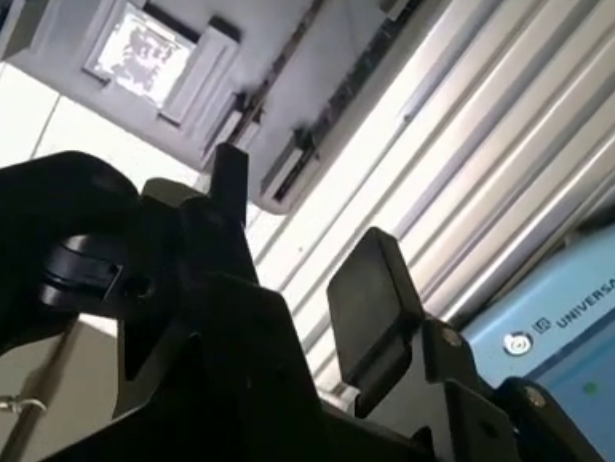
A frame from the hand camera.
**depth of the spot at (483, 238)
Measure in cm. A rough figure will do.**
Roughly 38 cm.

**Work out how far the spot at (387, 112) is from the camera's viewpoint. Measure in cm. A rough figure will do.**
Roughly 34 cm.

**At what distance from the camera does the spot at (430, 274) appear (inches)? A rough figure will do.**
Roughly 15 in.

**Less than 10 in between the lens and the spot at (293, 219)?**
No.

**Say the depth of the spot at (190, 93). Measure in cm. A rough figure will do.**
Roughly 31 cm.

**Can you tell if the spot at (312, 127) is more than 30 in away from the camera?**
No.

